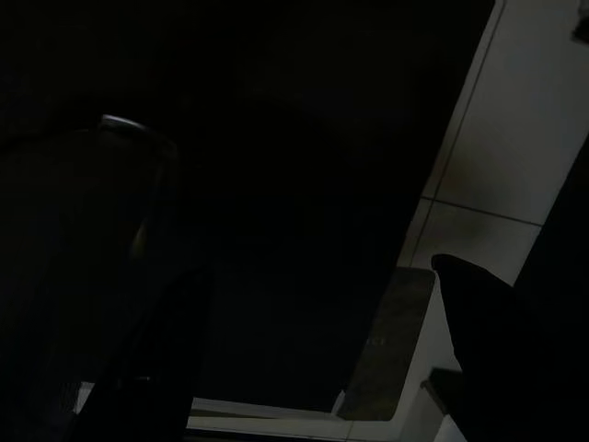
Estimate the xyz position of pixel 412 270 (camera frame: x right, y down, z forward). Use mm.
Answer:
(198, 96, 619)

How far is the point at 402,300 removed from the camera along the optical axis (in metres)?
0.636

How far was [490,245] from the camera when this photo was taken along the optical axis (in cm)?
62.8

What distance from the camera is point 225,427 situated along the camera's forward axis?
2.204 ft

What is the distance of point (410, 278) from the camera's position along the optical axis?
0.624 meters

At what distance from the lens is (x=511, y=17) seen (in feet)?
1.685

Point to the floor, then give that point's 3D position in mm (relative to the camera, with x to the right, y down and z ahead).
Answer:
(535, 110), at (366, -154, 562)

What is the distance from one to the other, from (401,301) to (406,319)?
0.134 ft

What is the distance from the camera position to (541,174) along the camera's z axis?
1.959ft

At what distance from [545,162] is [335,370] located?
0.495 m

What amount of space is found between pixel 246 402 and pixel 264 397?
34 millimetres

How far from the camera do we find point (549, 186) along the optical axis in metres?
0.606

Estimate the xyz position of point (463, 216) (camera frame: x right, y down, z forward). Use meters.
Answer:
(0.275, 0.007, 0.603)

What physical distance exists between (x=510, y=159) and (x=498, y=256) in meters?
0.168

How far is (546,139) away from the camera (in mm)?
579
